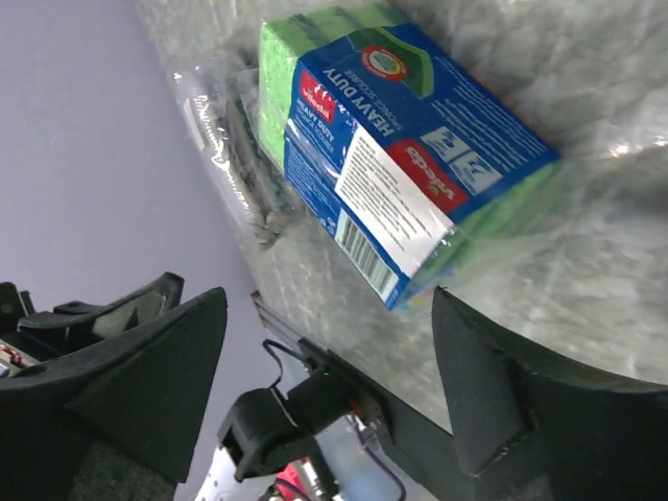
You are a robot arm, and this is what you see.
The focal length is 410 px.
What is the depth value of the point at (127, 428)? Answer: 3.2 inches
In this picture, how far from the camera is the point at (224, 364)? Answer: 28.9 inches
how far the point at (127, 428) from the point at (518, 51) Answer: 6.7 inches
Say the depth of the point at (566, 376). Answer: 2.8 inches
Tell me the distance from the camera to the point at (481, 151). Answer: 5.8 inches
Order the point at (182, 101) and the point at (294, 336) by distance to the camera: which is closest? Answer: The point at (182, 101)
How long would a straight line from the point at (566, 376) to the point at (294, 336) be? Answer: 22.7 inches
Could you estimate how far the point at (518, 51) is from the camera? Answer: 6.0 inches
